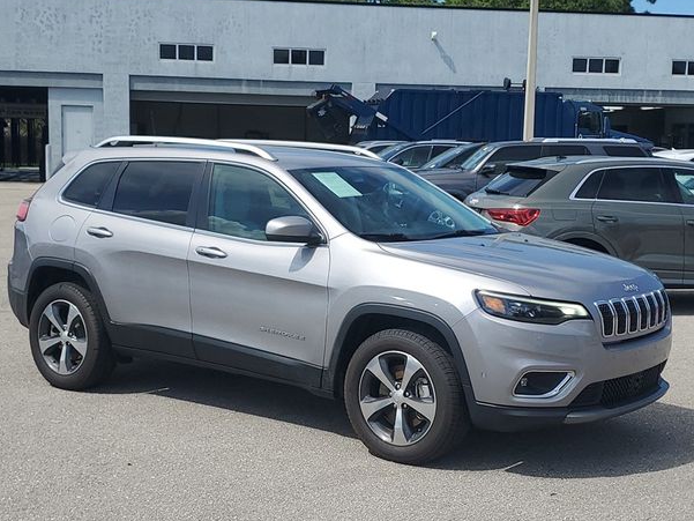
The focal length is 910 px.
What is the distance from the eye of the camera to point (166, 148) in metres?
6.46

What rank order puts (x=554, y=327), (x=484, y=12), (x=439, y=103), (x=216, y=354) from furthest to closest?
(x=484, y=12)
(x=439, y=103)
(x=216, y=354)
(x=554, y=327)

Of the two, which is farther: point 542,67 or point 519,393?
point 542,67

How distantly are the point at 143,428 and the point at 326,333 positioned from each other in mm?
1379

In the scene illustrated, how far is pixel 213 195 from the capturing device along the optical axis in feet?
19.7

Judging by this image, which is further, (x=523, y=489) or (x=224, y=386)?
(x=224, y=386)

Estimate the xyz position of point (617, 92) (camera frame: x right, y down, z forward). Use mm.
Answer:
(11850, -7342, 40136)

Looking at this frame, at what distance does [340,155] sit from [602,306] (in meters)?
2.43

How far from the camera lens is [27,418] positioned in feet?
19.3

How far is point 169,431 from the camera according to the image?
18.6 ft

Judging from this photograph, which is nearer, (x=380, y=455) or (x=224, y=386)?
(x=380, y=455)

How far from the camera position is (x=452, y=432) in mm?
4918

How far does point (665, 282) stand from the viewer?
9.99 metres

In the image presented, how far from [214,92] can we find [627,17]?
1821cm

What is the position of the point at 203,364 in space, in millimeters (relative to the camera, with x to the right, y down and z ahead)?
(-935, 678, 5948)

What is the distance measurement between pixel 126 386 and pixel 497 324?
320cm

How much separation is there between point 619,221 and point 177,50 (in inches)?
1223

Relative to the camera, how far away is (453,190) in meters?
15.2

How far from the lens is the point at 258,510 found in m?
4.44

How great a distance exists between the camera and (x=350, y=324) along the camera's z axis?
5.22 metres

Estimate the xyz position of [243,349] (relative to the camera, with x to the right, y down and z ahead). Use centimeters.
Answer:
(-64, 55, 565)

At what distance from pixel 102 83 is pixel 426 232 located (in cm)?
3462

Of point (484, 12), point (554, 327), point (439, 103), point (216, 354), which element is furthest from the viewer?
point (484, 12)
